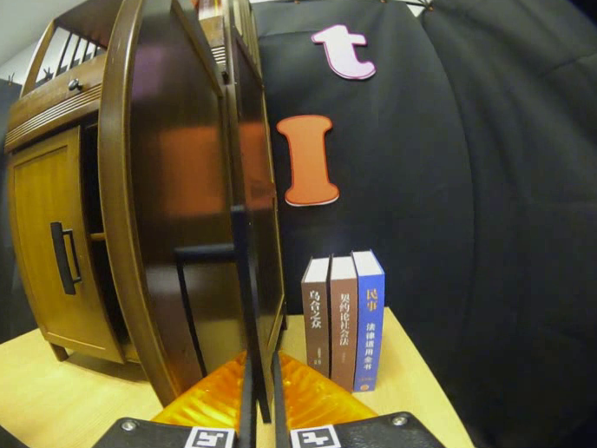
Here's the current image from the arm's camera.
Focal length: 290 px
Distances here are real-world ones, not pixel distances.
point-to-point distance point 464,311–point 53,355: 51.3 in
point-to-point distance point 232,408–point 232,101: 15.1 in
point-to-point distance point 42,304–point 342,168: 36.0 in
